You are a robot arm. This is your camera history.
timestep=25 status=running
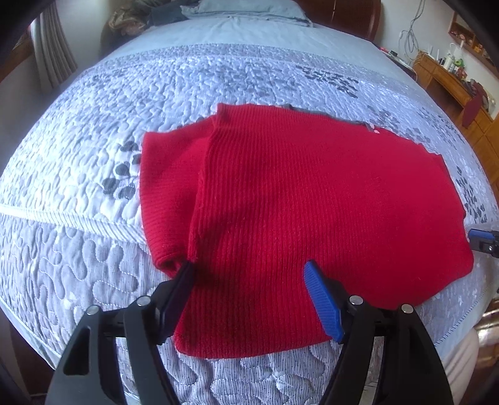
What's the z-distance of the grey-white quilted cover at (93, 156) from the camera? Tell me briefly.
The camera is 18.1 cm from the grey-white quilted cover at (93, 156).
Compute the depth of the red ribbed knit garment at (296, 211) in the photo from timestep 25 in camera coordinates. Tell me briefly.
It's roughly 15.0 cm from the lens.
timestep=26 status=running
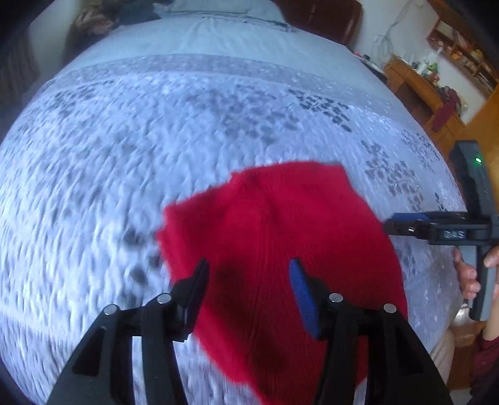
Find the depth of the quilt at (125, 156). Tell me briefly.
The depth is 20.4 cm.
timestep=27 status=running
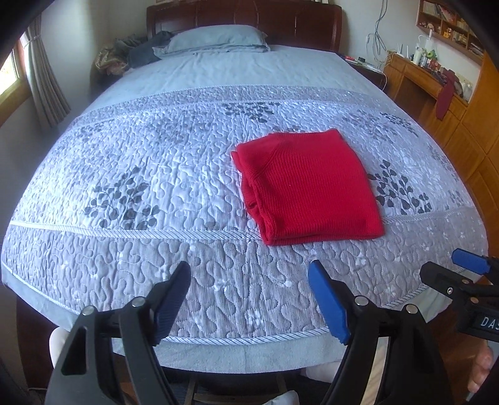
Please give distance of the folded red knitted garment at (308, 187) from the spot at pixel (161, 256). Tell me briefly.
It's about 25.8 cm.
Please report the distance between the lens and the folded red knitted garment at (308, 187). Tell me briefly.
It's roughly 30.3 cm from the lens.
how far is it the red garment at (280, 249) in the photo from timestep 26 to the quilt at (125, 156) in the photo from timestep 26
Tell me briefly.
I'd say 22.1 cm.
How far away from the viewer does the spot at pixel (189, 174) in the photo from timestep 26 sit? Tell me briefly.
Approximately 21.9 cm.
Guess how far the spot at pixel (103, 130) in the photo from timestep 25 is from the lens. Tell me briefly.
About 20.8 cm from the camera.
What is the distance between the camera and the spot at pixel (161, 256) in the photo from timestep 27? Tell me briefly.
The depth is 26.2 cm.
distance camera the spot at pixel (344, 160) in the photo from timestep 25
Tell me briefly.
About 19.6 cm.
